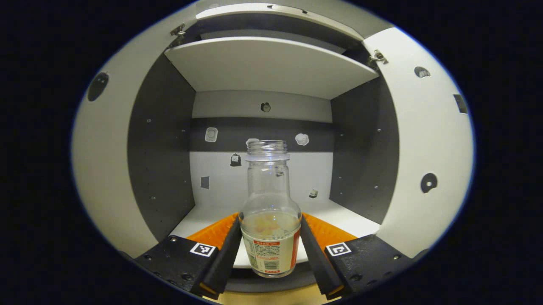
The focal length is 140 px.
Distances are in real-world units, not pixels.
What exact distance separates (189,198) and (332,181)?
486mm

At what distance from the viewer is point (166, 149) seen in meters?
0.23

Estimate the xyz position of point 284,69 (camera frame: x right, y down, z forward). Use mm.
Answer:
(33, -238, 270)

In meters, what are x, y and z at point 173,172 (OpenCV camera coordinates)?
(-0.232, 0.048, 0.257)

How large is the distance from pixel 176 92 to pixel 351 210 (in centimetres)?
61.5

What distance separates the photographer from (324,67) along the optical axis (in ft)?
0.79

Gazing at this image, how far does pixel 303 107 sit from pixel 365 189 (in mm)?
349

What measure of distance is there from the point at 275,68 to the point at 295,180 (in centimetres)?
37.6

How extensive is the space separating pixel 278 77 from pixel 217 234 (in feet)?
1.28

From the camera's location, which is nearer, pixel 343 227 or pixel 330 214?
pixel 343 227

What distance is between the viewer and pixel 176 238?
0.203ft

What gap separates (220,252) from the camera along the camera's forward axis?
2.57 inches

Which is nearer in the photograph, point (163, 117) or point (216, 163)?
point (163, 117)

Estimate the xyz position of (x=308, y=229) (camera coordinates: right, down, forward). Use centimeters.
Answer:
(3.4, 7.7, 10.3)

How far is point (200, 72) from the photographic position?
0.816 feet

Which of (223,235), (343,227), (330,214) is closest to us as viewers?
(223,235)

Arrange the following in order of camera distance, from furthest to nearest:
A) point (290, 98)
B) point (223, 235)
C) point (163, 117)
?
point (290, 98) → point (163, 117) → point (223, 235)

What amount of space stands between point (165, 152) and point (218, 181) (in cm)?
19.6

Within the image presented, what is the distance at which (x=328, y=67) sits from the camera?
0.792 feet

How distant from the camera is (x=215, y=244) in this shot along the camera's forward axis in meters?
0.07

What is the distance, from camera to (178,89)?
0.24m

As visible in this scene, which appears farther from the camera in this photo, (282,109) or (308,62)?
(282,109)

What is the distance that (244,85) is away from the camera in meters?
0.36
